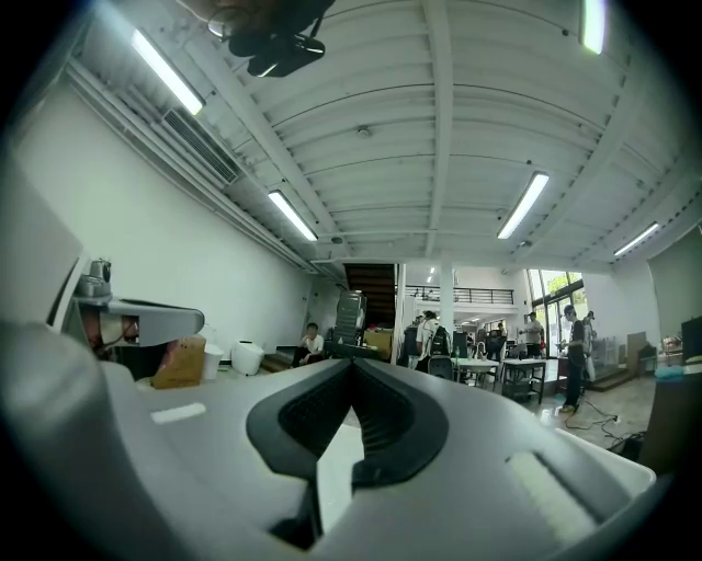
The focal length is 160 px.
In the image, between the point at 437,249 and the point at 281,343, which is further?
the point at 281,343

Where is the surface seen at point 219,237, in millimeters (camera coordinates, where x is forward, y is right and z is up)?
(2286, -2249, 692)

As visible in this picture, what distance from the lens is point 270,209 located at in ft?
8.459

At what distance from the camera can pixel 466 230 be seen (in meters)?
2.351

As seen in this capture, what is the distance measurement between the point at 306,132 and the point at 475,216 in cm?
242.9

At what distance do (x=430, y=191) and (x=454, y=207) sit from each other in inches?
18.43

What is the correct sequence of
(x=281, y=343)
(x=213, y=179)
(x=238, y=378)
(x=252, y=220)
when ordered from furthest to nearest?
(x=281, y=343)
(x=252, y=220)
(x=238, y=378)
(x=213, y=179)

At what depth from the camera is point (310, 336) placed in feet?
9.958

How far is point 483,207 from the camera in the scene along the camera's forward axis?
1.835 m

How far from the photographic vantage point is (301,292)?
4494 mm

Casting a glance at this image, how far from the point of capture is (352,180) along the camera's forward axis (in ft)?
6.208

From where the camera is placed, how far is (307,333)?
305.4 cm

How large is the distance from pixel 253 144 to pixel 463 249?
372.9 cm

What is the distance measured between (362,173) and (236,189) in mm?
1984

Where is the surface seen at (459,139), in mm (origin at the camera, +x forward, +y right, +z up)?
(1137, 990, 1318)

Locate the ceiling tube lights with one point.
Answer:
(527,205)

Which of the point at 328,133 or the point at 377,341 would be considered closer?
the point at 328,133

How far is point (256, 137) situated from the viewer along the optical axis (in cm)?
119.4
